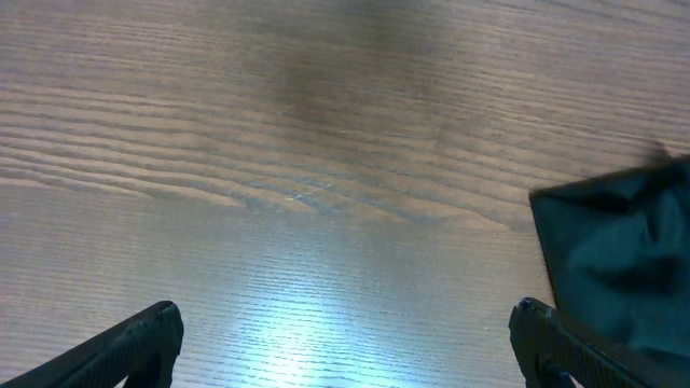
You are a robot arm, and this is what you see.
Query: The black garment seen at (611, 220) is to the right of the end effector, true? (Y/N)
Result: Y.
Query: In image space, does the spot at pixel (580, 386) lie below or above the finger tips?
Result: Below.
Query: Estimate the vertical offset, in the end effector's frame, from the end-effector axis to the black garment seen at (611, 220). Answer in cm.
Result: Down by 7.8 centimeters.
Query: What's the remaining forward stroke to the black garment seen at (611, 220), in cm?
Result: ~18.7 centimeters.
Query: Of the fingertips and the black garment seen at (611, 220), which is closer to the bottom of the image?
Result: The fingertips.
